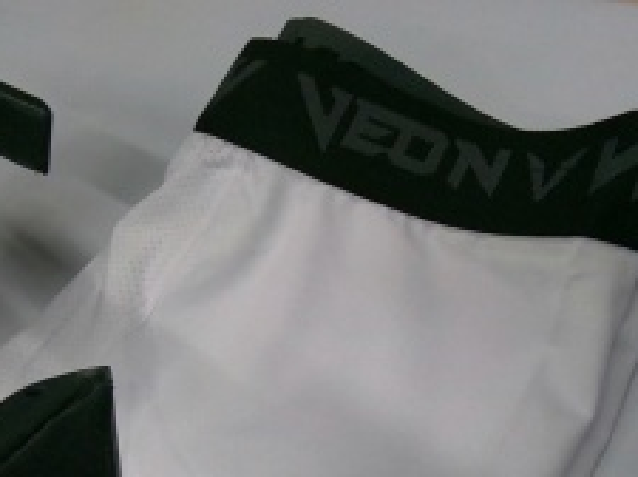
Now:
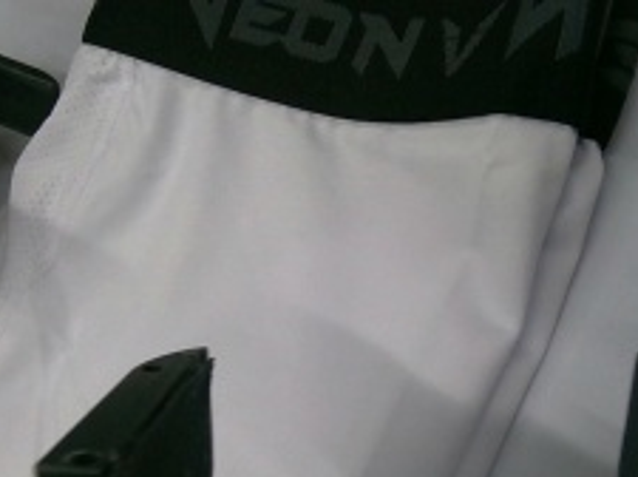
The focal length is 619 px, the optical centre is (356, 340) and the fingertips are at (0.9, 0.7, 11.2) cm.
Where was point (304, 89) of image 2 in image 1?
[405, 195]
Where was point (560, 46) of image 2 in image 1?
[635, 190]
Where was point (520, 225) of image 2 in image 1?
[596, 328]
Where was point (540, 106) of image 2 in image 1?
[617, 234]
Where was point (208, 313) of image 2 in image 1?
[296, 383]
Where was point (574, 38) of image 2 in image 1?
out of view
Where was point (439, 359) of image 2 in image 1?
[521, 438]
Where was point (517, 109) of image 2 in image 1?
[598, 234]
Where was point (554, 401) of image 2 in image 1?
out of view
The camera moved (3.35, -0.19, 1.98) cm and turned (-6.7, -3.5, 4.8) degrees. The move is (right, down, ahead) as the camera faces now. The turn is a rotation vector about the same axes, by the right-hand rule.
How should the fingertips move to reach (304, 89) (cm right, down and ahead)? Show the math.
Same point in image 1: (405, 195)
Lens distortion: small
With the camera's turn undone = (405, 195) rotated by (6.7, 3.5, -4.8) degrees = (430, 110)
Disparity in x = 430 - 304 = 126 px
Pixels from centre = 430 - 356 = 74 px
Depth = (focal length · move right - pixels from centre · move ahead) / disparity = (619 · 3.35 - 74 · 1.98) / 126 = (2073.65 - 146.52) / 126 = 1927.13 / 126 = 15.3 cm
Right of the camera = (x - centre x) · depth / focal length = (304 - 356) · 15.3 / 619 = -1.3 cm
Down from the camera = (y - centre y) · depth / focal length = (89 - 340) · 15.3 / 619 = -6.2 cm
Offset = (right, down, depth) - fingertips = (-1.3, -6.2, 15.3) - (0.9, 0.7, 11.2) = (-2.2, -6.9, 4.1) cm
If I closed now, would that point be between the fingertips? no
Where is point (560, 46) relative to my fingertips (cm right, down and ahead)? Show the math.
Same point in image 1: (635, 190)
Lens distortion: small
With the camera's turn undone = (635, 190) rotated by (6.7, 3.5, -4.8) degrees = (676, 78)
Disparity in x = 676 - 560 = 116 px
Pixels from centre = 676 - 356 = 320 px
Depth = (focal length · move right - pixels from centre · move ahead) / disparity = (619 · 3.35 - 320 · 1.98) / 116 = (2073.65 - 633.6) / 116 = 1440.05 / 116 = 12.4 cm
Right of the camera = (x - centre x) · depth / focal length = (560 - 356) · 12.4 / 619 = 4.1 cm
Down from the camera = (y - centre y) · depth / focal length = (46 - 340) · 12.4 / 619 = -5.9 cm
Offset = (right, down, depth) - fingertips = (4.1, -5.9, 12.4) - (0.9, 0.7, 11.2) = (3.2, -6.6, 1.2) cm
If I closed now, would that point be between the fingertips? no
